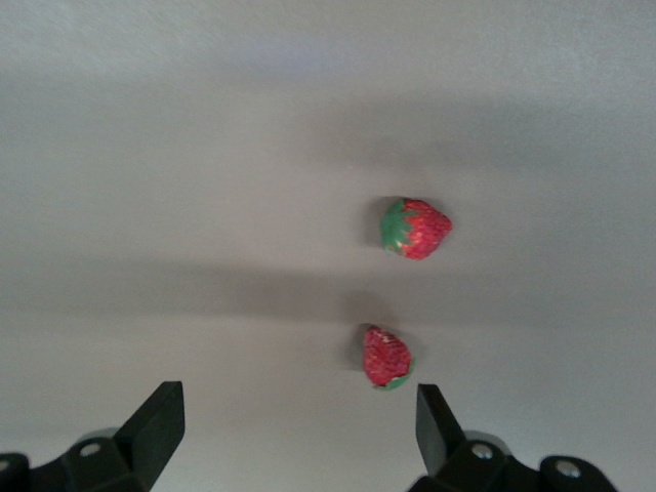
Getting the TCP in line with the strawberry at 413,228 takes 5 cm right and 7 cm up.
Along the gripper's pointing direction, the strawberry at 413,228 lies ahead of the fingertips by 4 cm.
